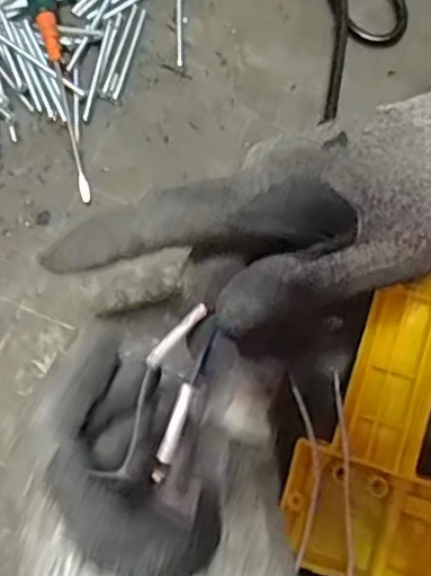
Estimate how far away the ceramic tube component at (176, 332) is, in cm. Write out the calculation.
Edges: (206, 307), (148, 365)
True span ≈ 2.8 cm
Span in the image = √((206 - 148)² + (365 - 307)²) = 82 px
Focal length ≈ 680 px
Depth = focal length × true span / span in the image = 680 × 2.8 / 82 = 23.2 cm
